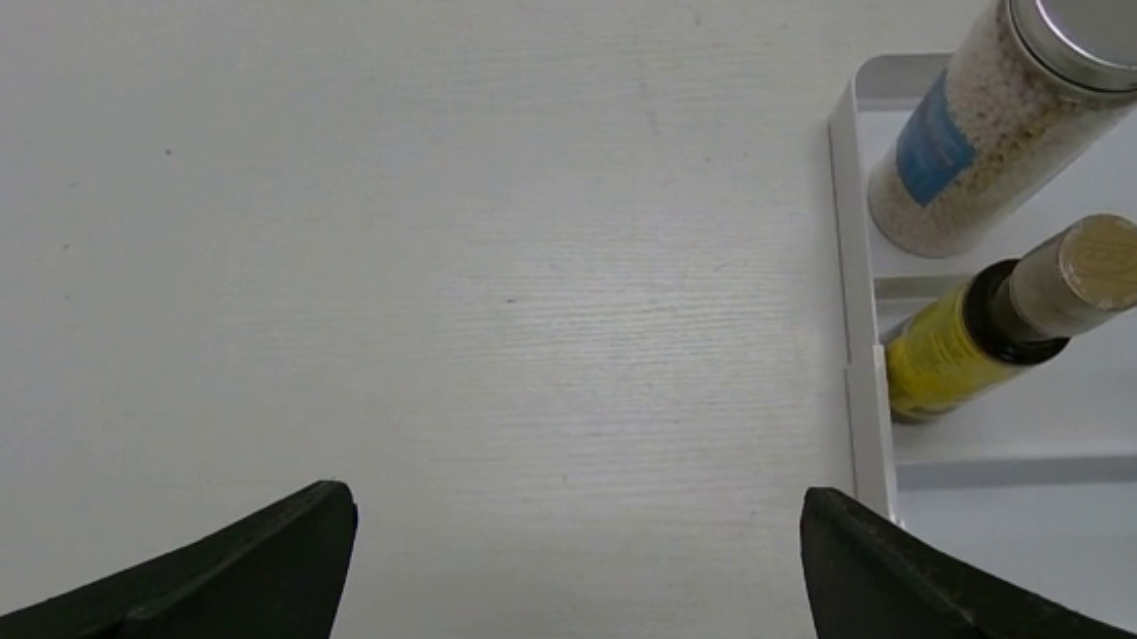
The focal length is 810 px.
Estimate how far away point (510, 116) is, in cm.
39.1
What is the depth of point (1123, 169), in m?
0.384
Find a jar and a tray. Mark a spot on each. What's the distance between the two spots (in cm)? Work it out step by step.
Jar: at (1103, 9), depth ≈ 23.3 cm
Tray: at (1107, 481), depth ≈ 35.9 cm
Difference in the image plane ≈ 16.9 cm
Depth difference = 35.9 − 23.3 = 12.6 cm
Distance = √(difference in the image plane² + depth difference²) = √(16.9² + 12.6²) = 21.1 cm
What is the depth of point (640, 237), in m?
0.382
